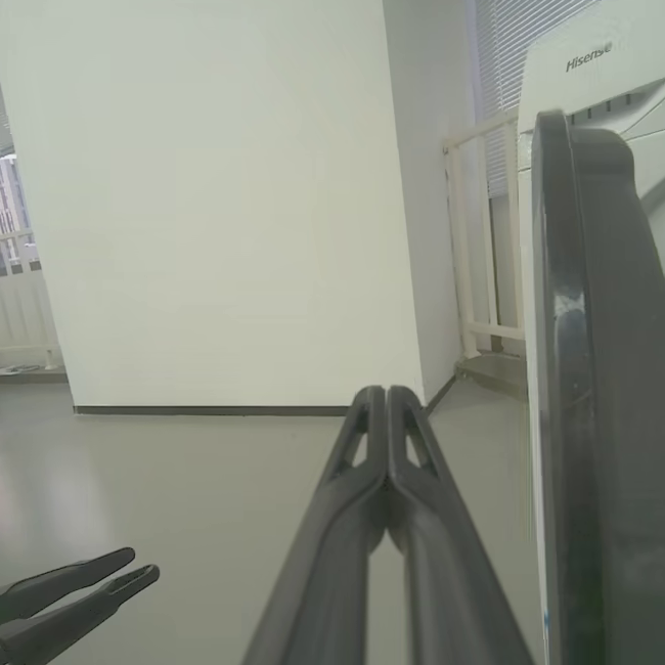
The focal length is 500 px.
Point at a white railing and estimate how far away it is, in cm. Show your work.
Position in the image: (483, 201)
Edge pixels: (479, 124), (487, 350)
Span in the image = √((487 - 479)² + (350 - 124)²) = 226 px
True span ≈ 92.0 cm
Depth = focal length · true span / span in the image = 500 · 92.0 / 226 = 203.5 cm
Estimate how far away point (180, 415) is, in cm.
244.4
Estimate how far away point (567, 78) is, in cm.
48.7
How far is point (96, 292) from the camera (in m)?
2.405
